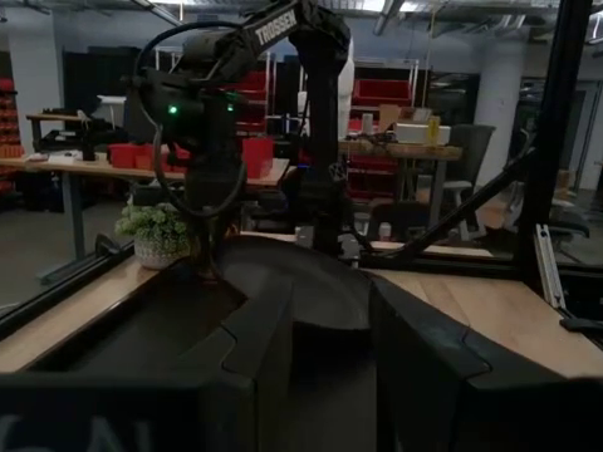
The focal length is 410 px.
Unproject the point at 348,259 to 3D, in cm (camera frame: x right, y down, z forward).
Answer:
(8.3, 5.9, 72.2)

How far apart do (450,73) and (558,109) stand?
4643mm

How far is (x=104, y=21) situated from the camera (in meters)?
4.991

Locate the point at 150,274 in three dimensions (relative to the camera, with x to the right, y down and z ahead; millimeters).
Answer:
(-259, 83, 693)

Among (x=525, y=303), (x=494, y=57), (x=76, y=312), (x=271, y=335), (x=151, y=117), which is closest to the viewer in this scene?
(x=271, y=335)

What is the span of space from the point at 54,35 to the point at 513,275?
5881 millimetres

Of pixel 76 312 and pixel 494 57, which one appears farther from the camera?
pixel 494 57

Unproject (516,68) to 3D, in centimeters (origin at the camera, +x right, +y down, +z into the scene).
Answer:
(246.9, -180.7, 464.4)

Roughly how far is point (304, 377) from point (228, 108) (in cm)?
32.0

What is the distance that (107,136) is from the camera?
308.0 centimetres

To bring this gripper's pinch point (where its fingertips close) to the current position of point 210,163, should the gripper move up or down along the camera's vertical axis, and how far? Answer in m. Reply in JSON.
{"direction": "up", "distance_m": 0.094}

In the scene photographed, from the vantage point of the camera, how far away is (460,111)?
4875 mm

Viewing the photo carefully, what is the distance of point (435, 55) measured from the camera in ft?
15.707

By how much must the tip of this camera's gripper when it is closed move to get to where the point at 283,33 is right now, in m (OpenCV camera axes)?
(-0.034, -0.279, 0.436)

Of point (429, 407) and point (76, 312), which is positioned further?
point (76, 312)

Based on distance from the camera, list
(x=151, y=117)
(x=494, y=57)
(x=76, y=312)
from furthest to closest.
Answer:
(x=494, y=57), (x=76, y=312), (x=151, y=117)

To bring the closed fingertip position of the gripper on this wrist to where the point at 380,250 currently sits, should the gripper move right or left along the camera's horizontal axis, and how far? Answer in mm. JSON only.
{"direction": "right", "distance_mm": 144}

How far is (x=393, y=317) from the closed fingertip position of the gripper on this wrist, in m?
0.025

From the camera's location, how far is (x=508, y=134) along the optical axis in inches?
187.61

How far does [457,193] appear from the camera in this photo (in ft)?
7.925

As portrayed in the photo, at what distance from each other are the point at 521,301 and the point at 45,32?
599.6 centimetres

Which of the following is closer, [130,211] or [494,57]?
[130,211]

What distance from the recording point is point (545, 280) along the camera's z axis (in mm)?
671

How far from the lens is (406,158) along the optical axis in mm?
2460

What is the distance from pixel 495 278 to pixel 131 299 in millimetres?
628

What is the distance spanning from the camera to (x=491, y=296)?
66.6cm

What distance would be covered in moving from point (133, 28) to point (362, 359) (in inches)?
221.93
